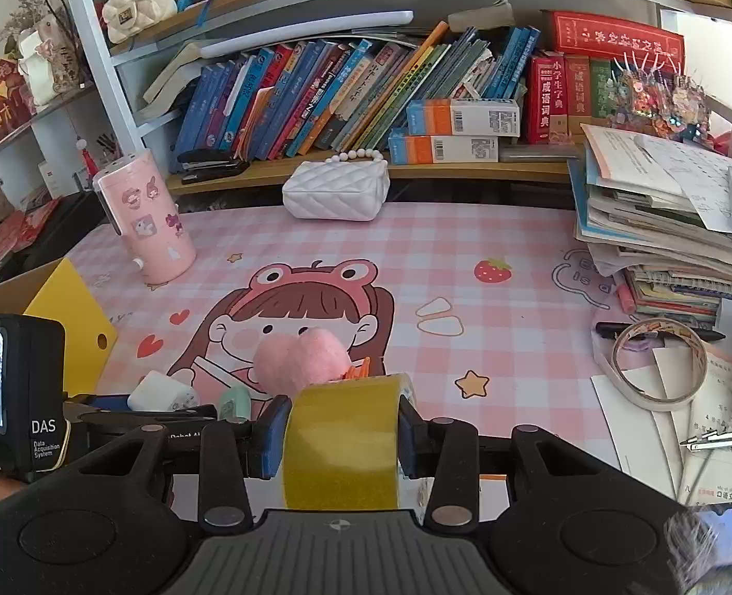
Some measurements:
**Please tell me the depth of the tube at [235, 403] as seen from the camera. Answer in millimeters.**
269 millimeters.

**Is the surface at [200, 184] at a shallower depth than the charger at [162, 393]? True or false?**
False.

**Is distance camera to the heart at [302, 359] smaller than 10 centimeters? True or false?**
False.

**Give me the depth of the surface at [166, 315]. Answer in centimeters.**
39.7 centimeters.

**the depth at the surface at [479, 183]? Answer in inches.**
19.0 inches.

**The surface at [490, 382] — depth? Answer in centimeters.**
27.6 centimeters.

